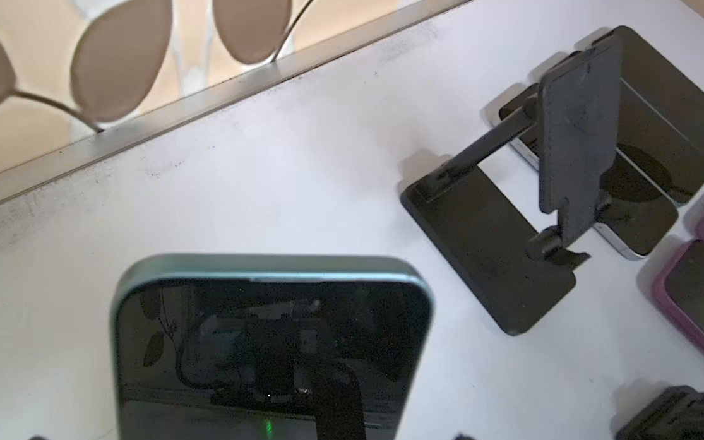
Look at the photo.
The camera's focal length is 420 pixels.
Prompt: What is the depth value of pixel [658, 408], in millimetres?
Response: Maybe 308 millimetres.

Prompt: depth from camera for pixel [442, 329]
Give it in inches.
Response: Pixel [442, 329] sits about 11.4 inches away.

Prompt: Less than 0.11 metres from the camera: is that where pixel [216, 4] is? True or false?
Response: false

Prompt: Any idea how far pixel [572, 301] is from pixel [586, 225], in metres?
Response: I'd say 0.077 metres.

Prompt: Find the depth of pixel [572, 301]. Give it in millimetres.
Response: Roughly 335 millimetres.

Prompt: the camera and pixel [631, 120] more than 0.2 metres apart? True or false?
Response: true

